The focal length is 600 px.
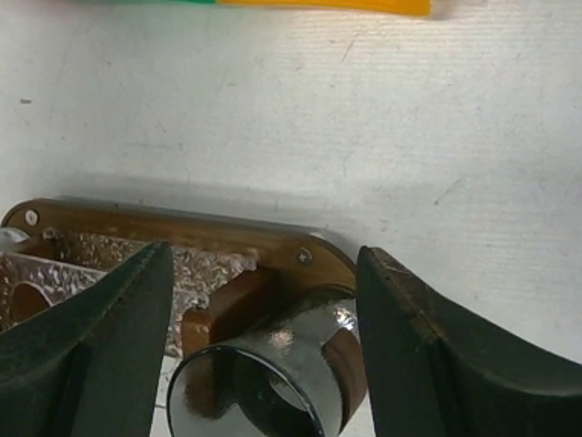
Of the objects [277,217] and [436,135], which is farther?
[277,217]

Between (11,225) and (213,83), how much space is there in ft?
0.669

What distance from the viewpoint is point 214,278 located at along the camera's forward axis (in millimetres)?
373

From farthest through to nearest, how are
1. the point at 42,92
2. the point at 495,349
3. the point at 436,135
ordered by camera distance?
the point at 42,92 → the point at 436,135 → the point at 495,349

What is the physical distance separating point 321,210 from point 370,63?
95 millimetres

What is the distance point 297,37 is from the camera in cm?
35.5

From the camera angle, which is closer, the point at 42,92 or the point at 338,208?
the point at 338,208

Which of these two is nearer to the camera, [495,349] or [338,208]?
[495,349]

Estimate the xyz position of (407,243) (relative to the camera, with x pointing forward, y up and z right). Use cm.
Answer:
(36.0, -1.5, 6.8)

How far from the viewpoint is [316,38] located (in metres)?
0.351

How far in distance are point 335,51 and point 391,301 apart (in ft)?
0.878

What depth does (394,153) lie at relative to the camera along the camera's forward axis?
0.349m

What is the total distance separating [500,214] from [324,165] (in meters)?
0.105

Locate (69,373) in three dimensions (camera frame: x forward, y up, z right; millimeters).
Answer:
(75, -19, -28)

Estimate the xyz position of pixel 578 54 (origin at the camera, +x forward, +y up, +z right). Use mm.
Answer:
(298, 82, 143)

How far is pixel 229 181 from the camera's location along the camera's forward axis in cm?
40.0

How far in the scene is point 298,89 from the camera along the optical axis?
1.192ft

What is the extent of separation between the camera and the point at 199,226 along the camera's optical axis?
390 millimetres

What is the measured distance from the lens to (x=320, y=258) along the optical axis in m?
0.355

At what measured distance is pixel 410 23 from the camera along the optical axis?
32.7cm

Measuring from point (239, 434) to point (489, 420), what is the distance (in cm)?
27.1

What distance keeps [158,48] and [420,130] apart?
18.4 cm

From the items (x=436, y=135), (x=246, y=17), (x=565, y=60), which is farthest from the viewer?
(x=246, y=17)
